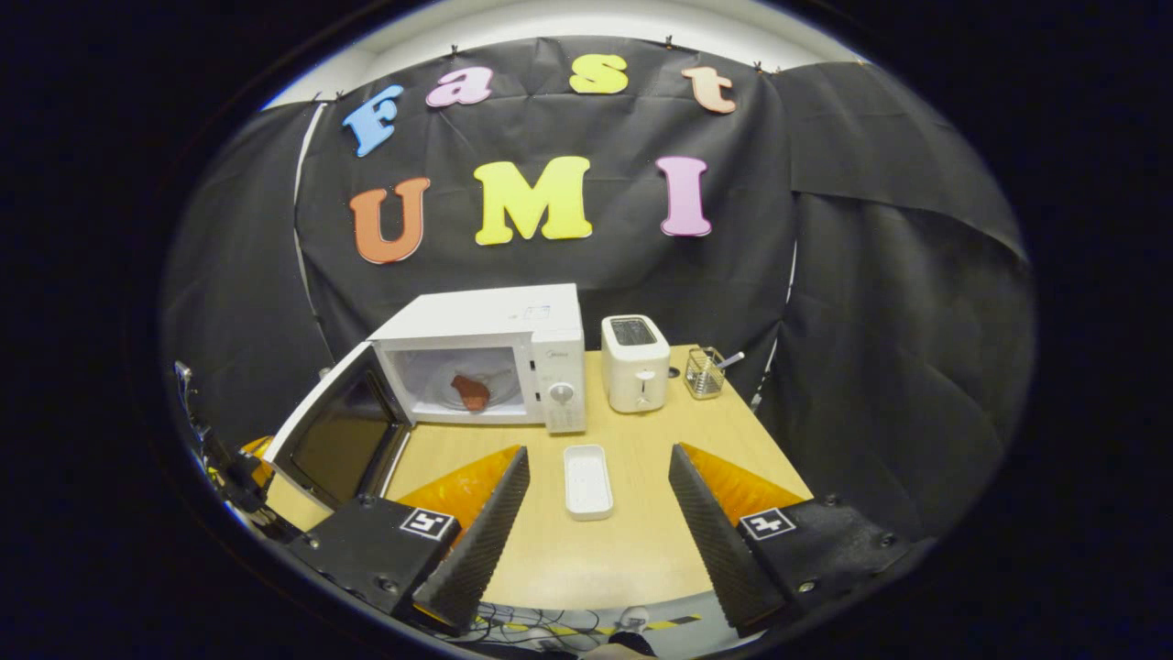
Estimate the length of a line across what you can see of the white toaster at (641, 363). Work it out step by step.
Real size ≈ 13.7 cm
Opposite edges: (603, 363), (668, 363)
Size in the image = 668 - 603 = 65 px
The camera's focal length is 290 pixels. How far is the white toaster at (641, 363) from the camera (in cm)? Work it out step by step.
Depth = focal length × real size / size in the image = 290 × 13.7 / 65 = 61.1 cm
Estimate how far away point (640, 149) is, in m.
0.754
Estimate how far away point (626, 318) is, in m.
0.771
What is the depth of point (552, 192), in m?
0.812
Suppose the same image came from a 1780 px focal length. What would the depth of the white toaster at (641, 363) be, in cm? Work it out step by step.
Depth = focal length × real size / size in the image = 1780 × 13.7 / 65 = 375.2 cm
